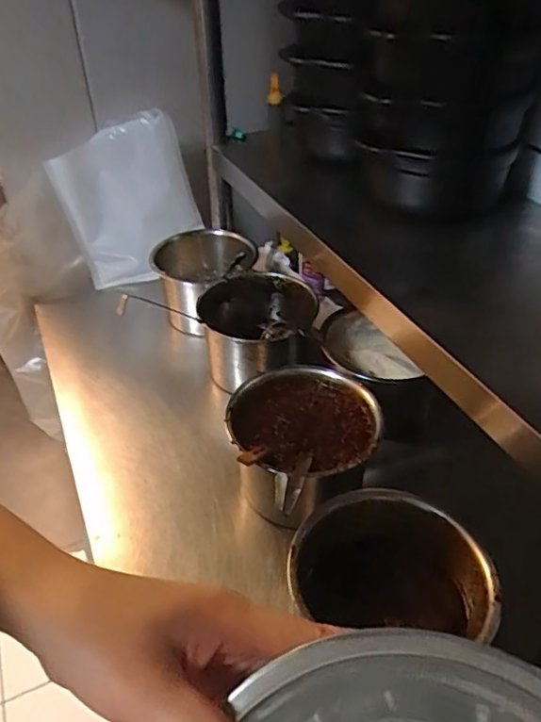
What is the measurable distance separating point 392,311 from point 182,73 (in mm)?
530

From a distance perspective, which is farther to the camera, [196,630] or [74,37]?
[74,37]

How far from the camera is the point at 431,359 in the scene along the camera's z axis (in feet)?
1.533

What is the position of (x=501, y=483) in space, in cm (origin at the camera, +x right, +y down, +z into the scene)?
(28.8, 15.2, 69.9)

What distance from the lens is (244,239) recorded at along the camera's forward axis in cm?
85.7

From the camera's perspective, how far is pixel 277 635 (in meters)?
0.224

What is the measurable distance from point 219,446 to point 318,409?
0.446 ft

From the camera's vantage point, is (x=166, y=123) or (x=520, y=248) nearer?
(x=520, y=248)

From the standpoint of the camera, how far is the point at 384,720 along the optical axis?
243 mm

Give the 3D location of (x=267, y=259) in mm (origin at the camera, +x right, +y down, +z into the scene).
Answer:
(-5, -163, 902)

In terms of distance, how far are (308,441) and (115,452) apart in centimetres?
24.0

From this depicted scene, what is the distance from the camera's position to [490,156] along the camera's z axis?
60.2cm

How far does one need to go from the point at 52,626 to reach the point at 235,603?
72 mm

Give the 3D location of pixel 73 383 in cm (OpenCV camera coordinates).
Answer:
(-26.7, 3.0, 76.0)

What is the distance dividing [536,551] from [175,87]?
799mm

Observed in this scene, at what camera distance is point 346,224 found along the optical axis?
58.6 cm

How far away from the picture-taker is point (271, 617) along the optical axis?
0.227 metres

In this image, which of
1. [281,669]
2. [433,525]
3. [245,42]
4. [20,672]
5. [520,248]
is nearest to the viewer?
[281,669]

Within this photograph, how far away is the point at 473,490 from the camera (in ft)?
2.331

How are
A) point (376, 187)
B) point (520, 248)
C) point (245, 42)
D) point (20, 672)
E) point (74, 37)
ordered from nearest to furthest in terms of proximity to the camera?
1. point (520, 248)
2. point (376, 187)
3. point (74, 37)
4. point (245, 42)
5. point (20, 672)

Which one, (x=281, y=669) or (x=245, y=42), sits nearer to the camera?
(x=281, y=669)

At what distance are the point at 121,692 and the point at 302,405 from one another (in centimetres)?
41.0

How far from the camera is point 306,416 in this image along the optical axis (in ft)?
1.909
